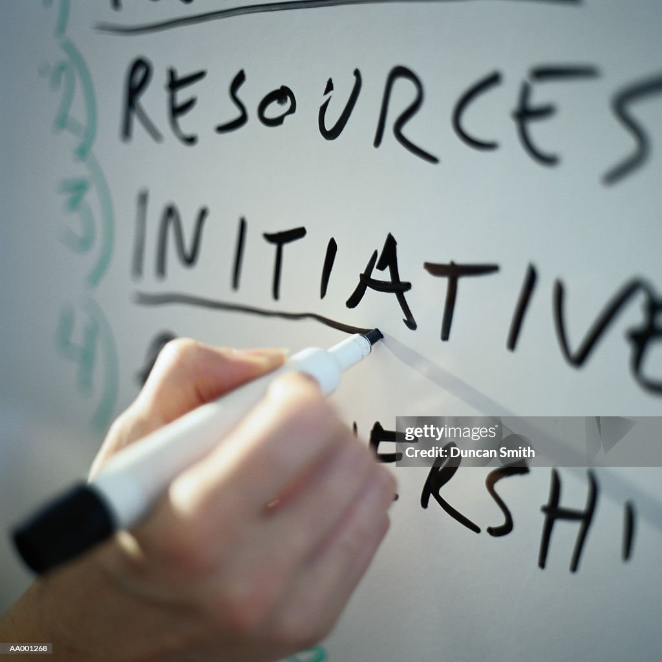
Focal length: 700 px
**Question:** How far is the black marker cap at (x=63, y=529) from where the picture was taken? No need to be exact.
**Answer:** 19 cm

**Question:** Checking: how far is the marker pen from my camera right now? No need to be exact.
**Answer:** 21 cm

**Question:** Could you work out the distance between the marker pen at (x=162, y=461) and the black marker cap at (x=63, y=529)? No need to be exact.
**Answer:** 3 cm

